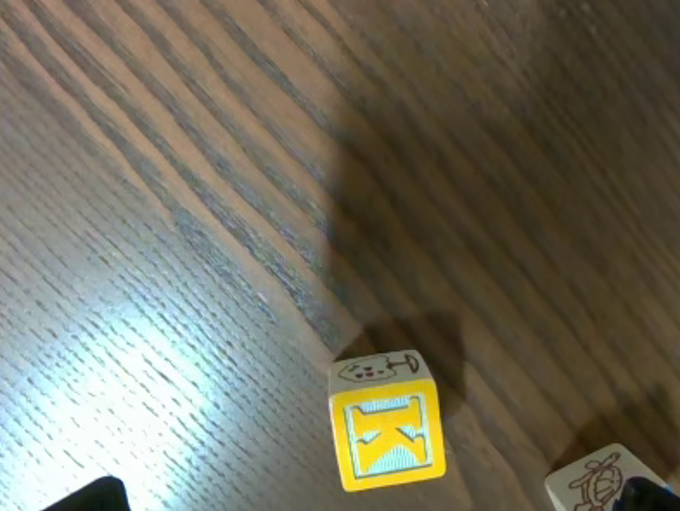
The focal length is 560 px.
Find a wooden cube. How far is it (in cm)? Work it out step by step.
Pixel: (384, 406)
Edge pixels: (376, 356), (395, 485)
Apparent size = sqrt((395 - 376)^2 + (485 - 356)^2) = 130 px
Real size: about 3.8 cm
Distance from the camera = focal length * real size / apparent size = 560 * 3.8 / 130 = 16.4 cm
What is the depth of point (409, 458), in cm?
15.8
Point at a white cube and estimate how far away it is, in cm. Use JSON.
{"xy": [583, 485], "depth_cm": 18.3}
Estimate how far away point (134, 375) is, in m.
0.178
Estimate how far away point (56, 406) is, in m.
0.178
